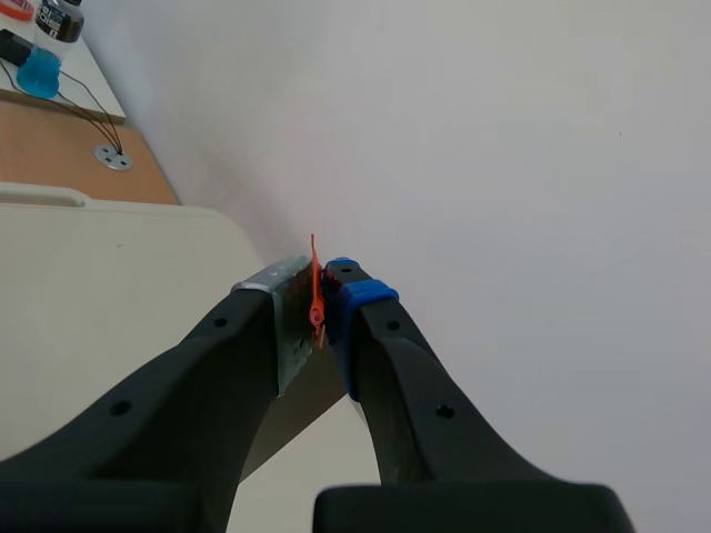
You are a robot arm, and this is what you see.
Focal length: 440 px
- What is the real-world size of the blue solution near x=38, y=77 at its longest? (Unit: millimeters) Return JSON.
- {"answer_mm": 92}
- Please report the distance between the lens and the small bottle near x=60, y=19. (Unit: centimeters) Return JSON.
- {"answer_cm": 77.5}
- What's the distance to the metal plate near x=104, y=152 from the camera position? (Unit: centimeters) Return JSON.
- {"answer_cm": 89.3}
